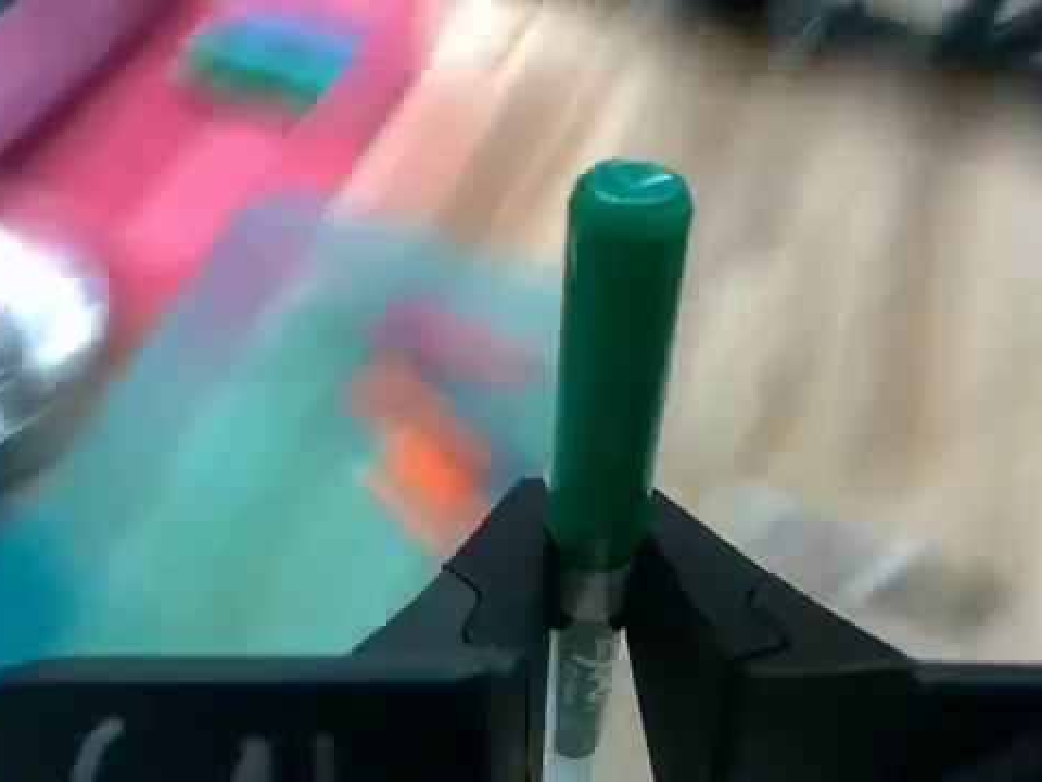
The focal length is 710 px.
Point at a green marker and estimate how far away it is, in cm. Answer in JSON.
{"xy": [628, 203], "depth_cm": 6.2}
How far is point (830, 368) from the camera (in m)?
0.381
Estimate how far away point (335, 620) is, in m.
0.311
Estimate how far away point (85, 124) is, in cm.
42.6
